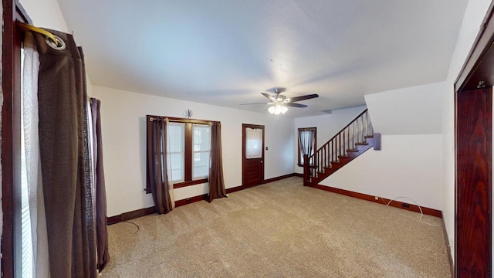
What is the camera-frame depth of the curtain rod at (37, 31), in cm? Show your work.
Edges: (17, 22), (60, 43)
Actual size parallel to the image plane ≈ 17.5 cm
Apparent size = sqrt((60 - 17)^2 + (43 - 22)^2) = 48 px
Focal length ≈ 180 px
Distance = focal length * actual size / apparent size = 180 * 17.5 / 48 = 65.6 cm
